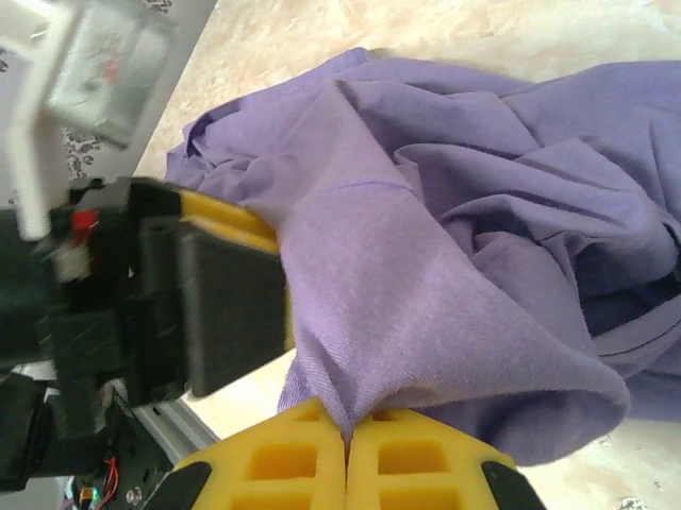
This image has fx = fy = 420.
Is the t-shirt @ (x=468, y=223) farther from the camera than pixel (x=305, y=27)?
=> no
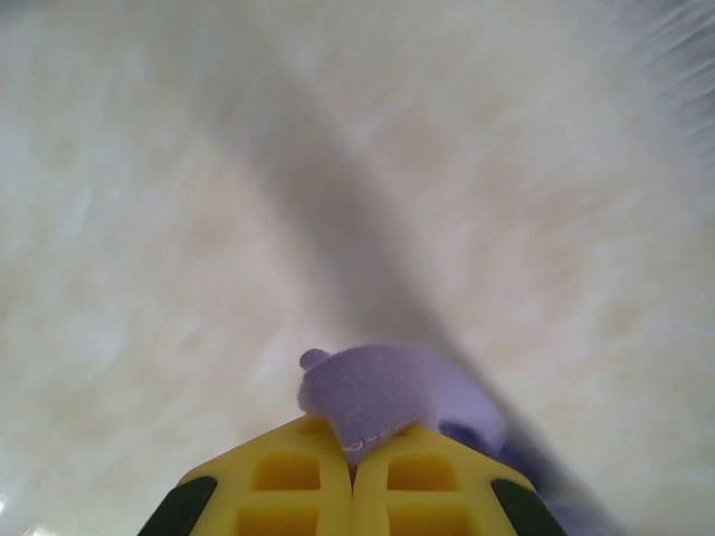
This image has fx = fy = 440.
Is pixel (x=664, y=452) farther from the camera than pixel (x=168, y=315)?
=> yes
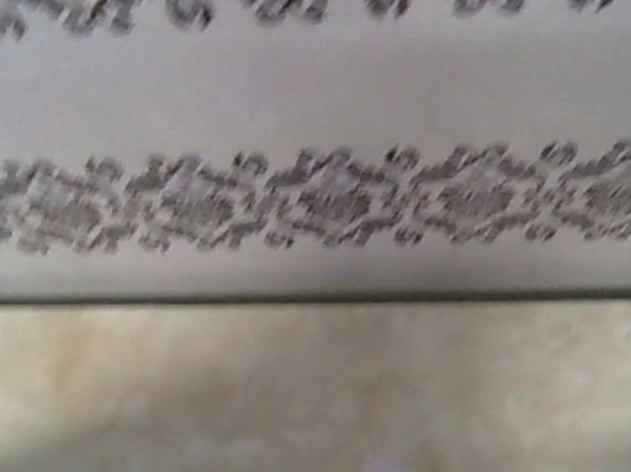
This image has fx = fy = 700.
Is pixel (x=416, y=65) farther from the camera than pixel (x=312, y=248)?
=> no
